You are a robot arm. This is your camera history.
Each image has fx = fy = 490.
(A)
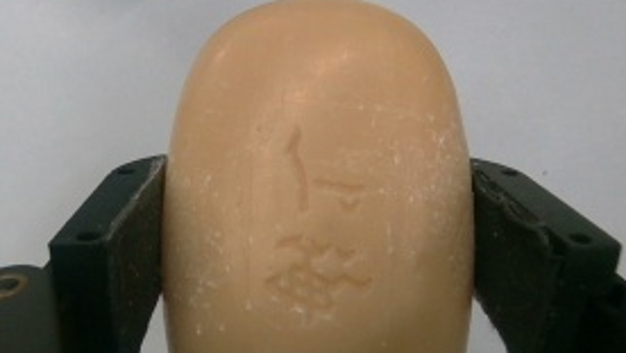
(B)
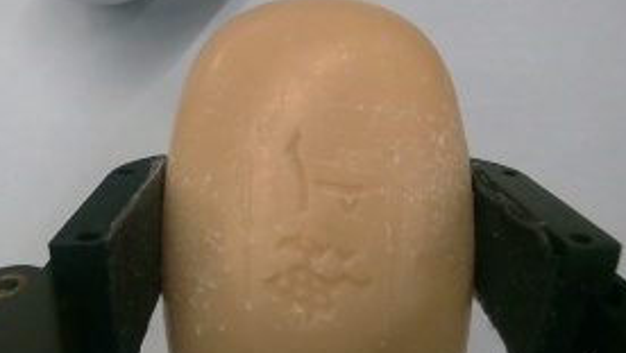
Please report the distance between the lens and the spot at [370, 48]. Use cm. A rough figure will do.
9 cm
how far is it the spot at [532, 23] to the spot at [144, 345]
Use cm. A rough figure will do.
22 cm
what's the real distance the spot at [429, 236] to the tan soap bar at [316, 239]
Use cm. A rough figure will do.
2 cm
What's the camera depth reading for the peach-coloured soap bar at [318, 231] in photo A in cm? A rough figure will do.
8 cm
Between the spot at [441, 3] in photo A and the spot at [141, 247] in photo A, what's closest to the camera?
the spot at [141, 247] in photo A
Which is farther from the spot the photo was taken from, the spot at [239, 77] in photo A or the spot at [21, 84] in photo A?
the spot at [21, 84] in photo A
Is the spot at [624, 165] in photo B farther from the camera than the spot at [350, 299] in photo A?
yes
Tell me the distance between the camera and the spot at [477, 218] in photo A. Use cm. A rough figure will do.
10 cm
